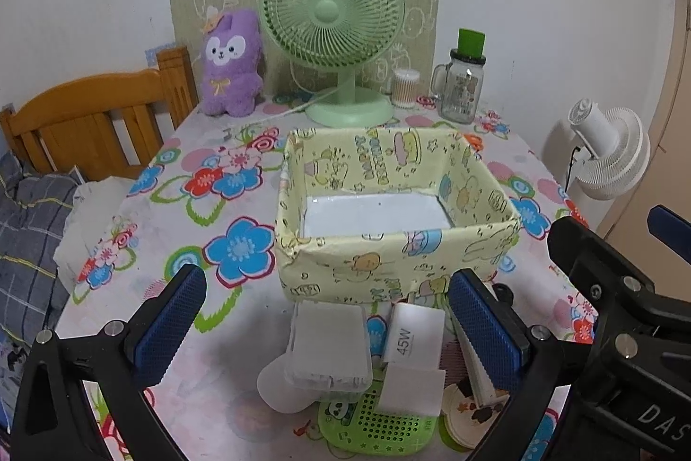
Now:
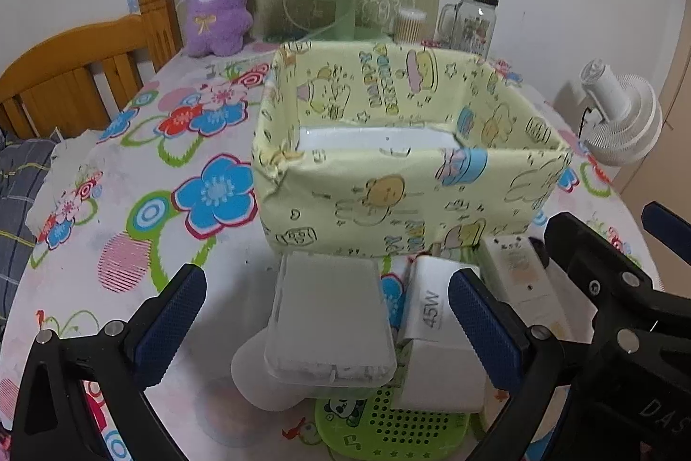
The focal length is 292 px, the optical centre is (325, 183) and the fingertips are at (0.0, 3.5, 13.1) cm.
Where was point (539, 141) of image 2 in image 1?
[498, 210]
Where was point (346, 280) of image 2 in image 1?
[341, 321]
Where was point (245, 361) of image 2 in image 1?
[267, 377]
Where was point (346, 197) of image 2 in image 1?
[340, 265]
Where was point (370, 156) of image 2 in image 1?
[354, 241]
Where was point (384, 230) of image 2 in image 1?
[370, 285]
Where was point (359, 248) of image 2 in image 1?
[352, 297]
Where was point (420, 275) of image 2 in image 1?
[397, 317]
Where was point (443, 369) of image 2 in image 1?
[410, 384]
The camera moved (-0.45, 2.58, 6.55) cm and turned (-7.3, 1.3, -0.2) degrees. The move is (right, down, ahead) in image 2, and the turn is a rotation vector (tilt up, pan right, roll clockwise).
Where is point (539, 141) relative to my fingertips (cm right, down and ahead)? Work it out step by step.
In image 1: (498, 210)
Lens distortion: too large to triangulate
Depth ~ 16.5 cm
Right of the camera ~ 15.3 cm
Down from the camera ~ -3.0 cm
Offset = (right, down, depth) - fingertips = (15.3, -3.0, 16.5) - (0.0, 3.5, 13.1) = (15.3, -6.5, 3.4) cm
Between the fingers? no
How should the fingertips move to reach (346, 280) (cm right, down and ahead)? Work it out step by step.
In image 1: (341, 321)
Lens distortion: small
Without the rotation = (341, 321) rotated by (7.3, -1.3, 0.2) degrees = (333, 278)
Parallax in x = 333 - 346 = -13 px
Pixels from centre = 333 - 325 = 8 px
Depth = (focal length * move right - pixels from centre * move ahead) / parallax = (292 * (-0.45) - 8 * 6.55) / (-13) = (-131.4 - 52.4) / (-13) = -183.8 / (-13) = 14.1 cm
Right of the camera ~ 1.1 cm
Down from the camera ~ 4.9 cm
Offset = (right, down, depth) - fingertips = (1.1, 4.9, 14.1) - (0.0, 3.5, 13.1) = (1.1, 1.4, 1.0) cm
Between the fingers? maybe
